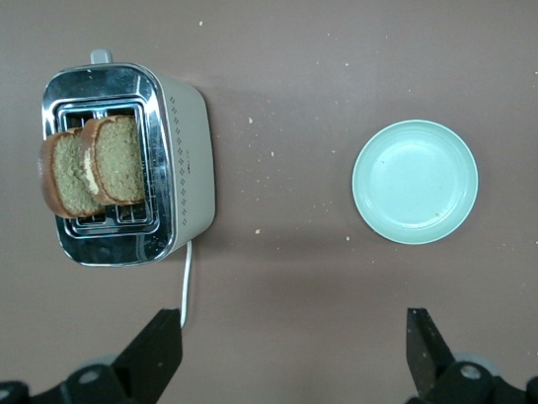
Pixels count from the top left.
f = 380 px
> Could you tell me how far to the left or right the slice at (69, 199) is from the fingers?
left by 27.7 centimetres
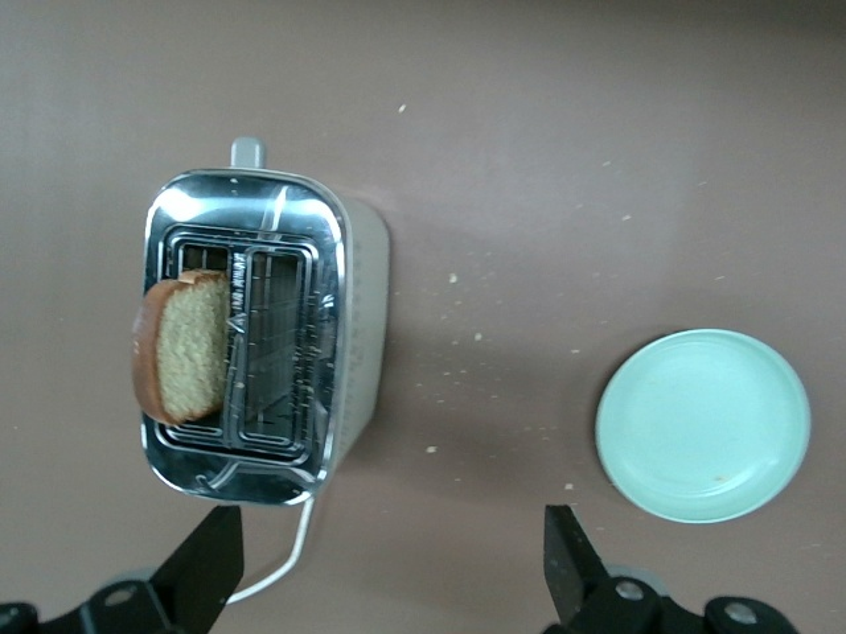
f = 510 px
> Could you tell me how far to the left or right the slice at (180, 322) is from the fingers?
left by 15.7 centimetres
